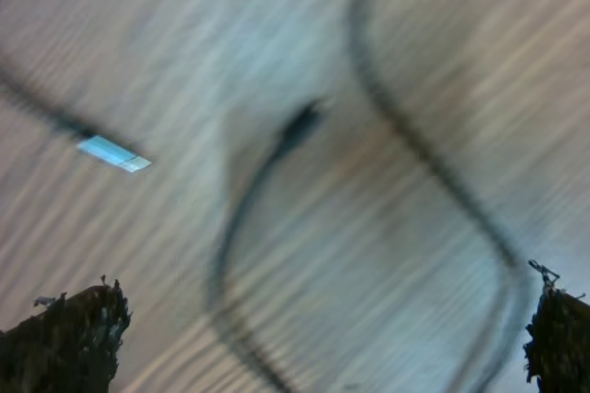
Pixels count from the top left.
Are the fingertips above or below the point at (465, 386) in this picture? above
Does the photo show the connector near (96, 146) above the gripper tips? yes
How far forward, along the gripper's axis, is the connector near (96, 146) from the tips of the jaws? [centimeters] 11.7 cm
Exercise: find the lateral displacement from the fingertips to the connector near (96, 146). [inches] left 4.6 in
